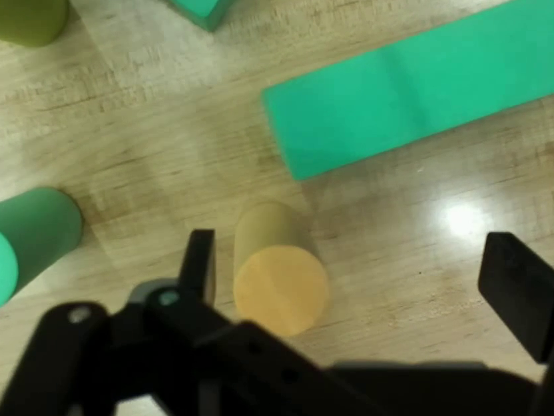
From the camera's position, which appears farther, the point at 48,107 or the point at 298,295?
the point at 48,107

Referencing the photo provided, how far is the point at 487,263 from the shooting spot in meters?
0.162

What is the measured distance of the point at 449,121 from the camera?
0.592 ft

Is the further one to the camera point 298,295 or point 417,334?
point 417,334

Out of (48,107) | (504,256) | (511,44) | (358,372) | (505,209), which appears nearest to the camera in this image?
(358,372)

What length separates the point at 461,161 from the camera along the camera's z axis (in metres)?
0.260

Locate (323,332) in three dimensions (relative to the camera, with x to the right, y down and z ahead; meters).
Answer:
(0.026, 0.069, 0.275)

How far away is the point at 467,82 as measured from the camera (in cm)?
17.8

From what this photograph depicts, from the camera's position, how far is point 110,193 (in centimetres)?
25.6

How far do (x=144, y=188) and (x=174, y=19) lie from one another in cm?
8.7

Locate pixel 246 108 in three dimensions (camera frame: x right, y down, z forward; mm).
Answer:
(-16, -52, 251)

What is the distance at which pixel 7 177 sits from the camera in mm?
253

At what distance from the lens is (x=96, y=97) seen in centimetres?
24.6

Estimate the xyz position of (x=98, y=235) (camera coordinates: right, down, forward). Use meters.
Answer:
(-0.097, 0.015, 0.261)

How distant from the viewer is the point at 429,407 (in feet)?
0.282

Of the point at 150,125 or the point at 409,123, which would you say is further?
the point at 150,125

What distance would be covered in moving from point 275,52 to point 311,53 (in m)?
0.018

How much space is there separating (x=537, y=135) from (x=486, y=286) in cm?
13.5

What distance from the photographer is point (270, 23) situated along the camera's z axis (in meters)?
0.243

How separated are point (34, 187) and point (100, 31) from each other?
0.289 ft

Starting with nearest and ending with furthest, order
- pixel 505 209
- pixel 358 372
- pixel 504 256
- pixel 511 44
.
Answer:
pixel 358 372 < pixel 504 256 < pixel 511 44 < pixel 505 209

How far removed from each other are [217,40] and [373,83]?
10.1 centimetres

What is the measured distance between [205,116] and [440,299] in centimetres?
16.2
